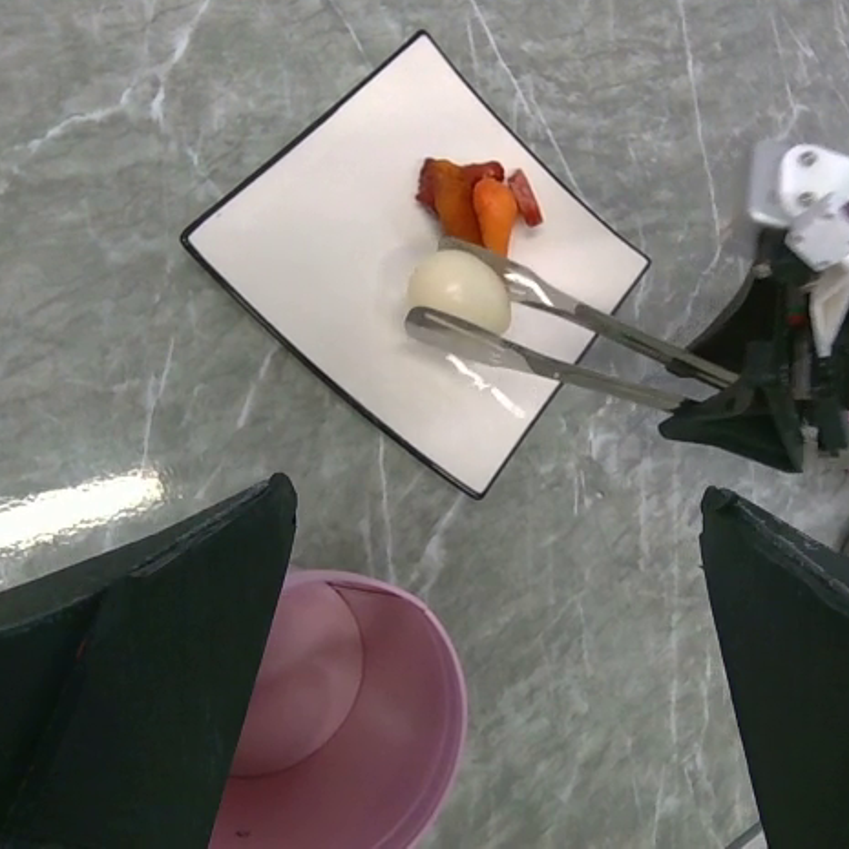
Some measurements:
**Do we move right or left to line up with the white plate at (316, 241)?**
The side of the gripper that the white plate at (316, 241) is on is the left.

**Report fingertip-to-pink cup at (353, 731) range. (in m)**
Distance from the fingertips to the pink cup at (353, 731): 0.262 metres.

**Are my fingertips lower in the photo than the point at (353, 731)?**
No.

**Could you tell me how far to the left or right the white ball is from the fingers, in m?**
Relative to the jaws, the side-to-side position of the white ball is 0.034 metres to the left.

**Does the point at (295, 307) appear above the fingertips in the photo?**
Yes.

